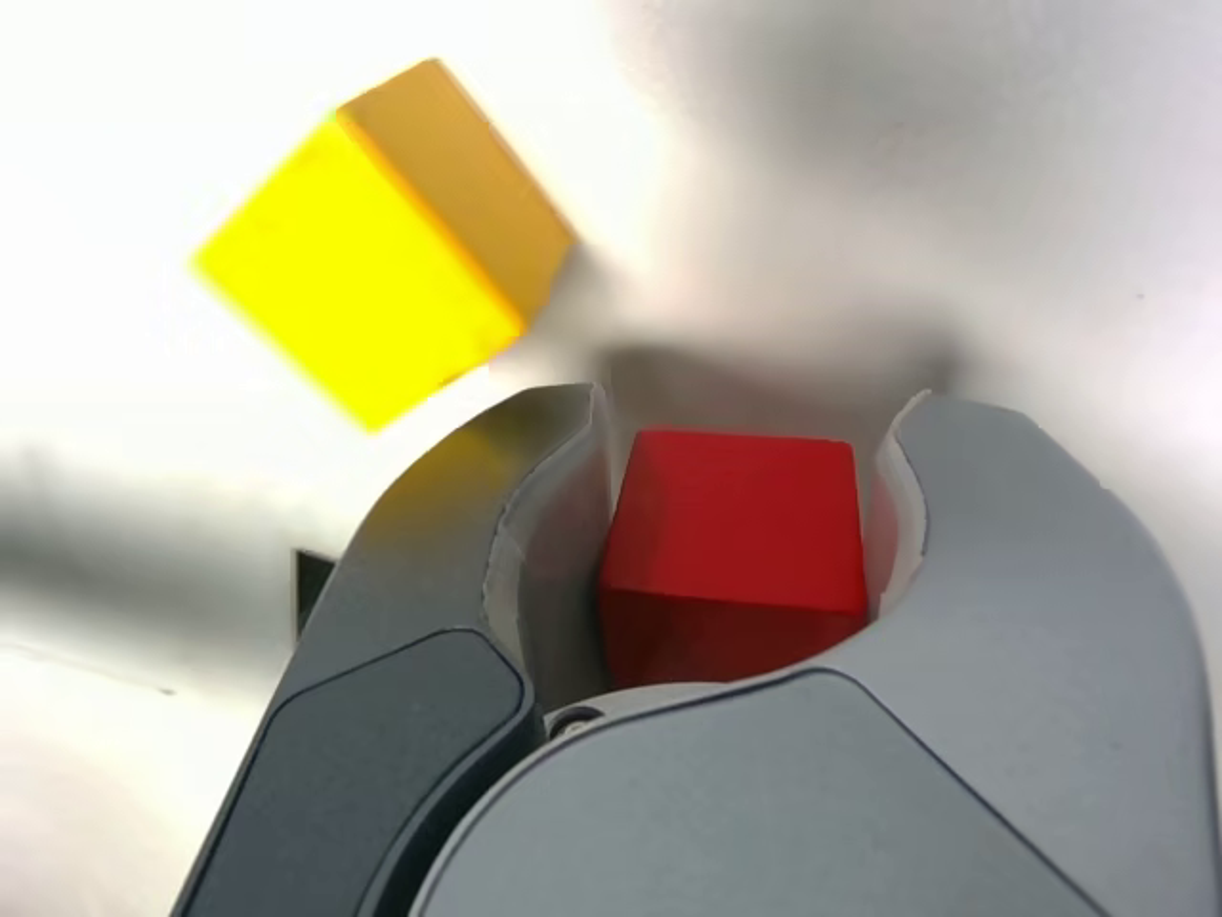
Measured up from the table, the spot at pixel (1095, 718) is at 102 millimeters.
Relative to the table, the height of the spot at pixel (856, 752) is 107 millimeters.
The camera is 140 millimeters above the table.
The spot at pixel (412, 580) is 88 millimeters above the table.
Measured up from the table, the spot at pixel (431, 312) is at 40 millimeters.
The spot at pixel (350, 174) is 39 millimeters above the table.
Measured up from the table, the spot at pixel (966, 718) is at 103 millimeters.
